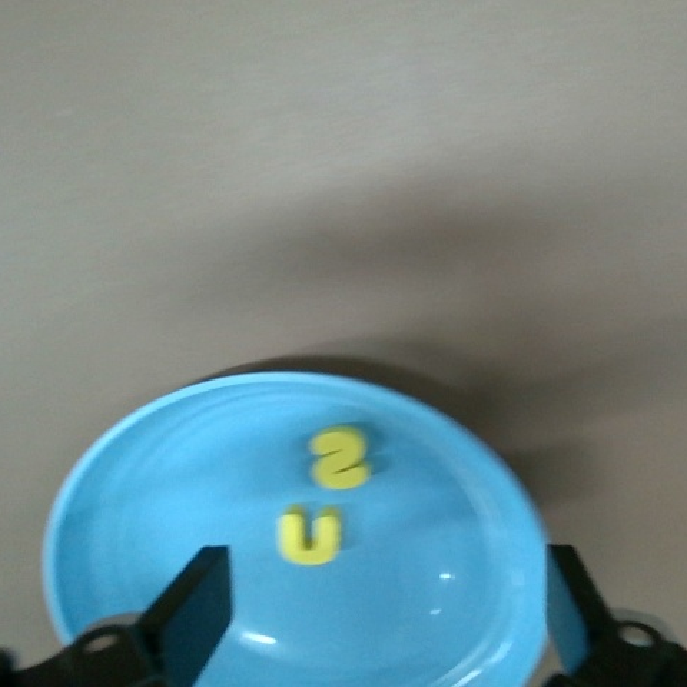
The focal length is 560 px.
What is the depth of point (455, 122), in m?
0.187
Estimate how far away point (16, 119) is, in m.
0.185
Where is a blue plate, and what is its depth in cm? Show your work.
Position in the image: (435, 574)
Edges: (47, 529), (540, 529)
Span in pixels = 540 − 47 = 493 px
True span ≈ 18.4 cm
Distance = focal length × true span / span in pixels = 560 × 18.4 / 493 = 20.9 cm
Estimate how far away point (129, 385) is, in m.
0.214
